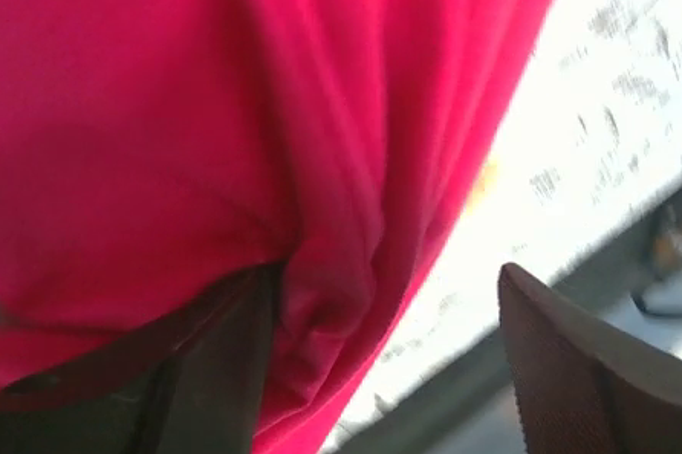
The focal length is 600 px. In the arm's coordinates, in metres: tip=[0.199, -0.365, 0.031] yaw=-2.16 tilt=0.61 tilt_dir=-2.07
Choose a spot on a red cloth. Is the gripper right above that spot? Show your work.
Red cloth: pixel (210, 52)
Going straight down, the gripper lands at: (381, 269)
Error right in the picture ≈ -0.024 m
Error up in the picture ≈ 0.062 m
Picture right, in the arm's axes = (cos(yaw), sin(yaw)) = (cos(-2.16), sin(-2.16)) = (-0.556, -0.831)
Picture up, in the arm's axes = (-sin(yaw), cos(yaw)) = (0.831, -0.556)
Move = error right · picture right + error up · picture up = -0.024 · (-0.556, -0.831) + 0.062 · (0.831, -0.556) = (0.065, -0.015) m
Goal = tip + move = (0.199, -0.365) + (0.065, -0.015) = (0.264, -0.380) m
Length of the move = √(0.065² + (-0.015)²) = 0.067 m
Lined up (within 0.02 m)? 0.067 ≥ 0.02, so no
